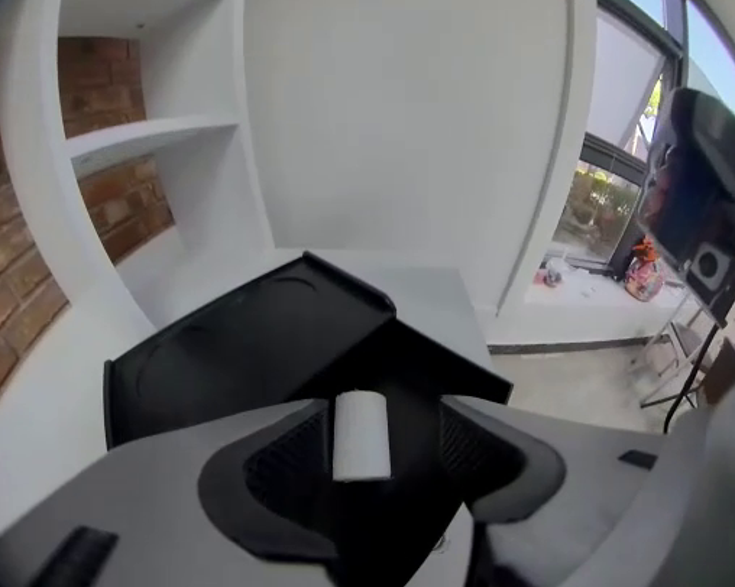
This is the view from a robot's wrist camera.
Which would the camera see as farther away: the box near x=252, y=336 or point x=355, y=88?

Point x=355, y=88 lies farther out.

Tell me the distance from the viewpoint to point x=499, y=411.

Around 7.4 centimetres.

What depth would a depth sensor at the camera report for point x=252, y=252?

Approximately 43.9 centimetres.

Of point x=317, y=260 and point x=433, y=266, which has the smaller depth?

Point x=317, y=260 sits closer.

the camera and point x=201, y=284 less than 20 centimetres apart? (Y/N)

N

What's the range from the camera to point x=544, y=408?

65.7 centimetres, roughly.

Please compute the straight-line distance between point x=544, y=408 and the box near x=252, y=336.

That's roughly 102.2 centimetres.

From point x=433, y=266, how far is point x=355, y=88?

It's about 50.8 centimetres.

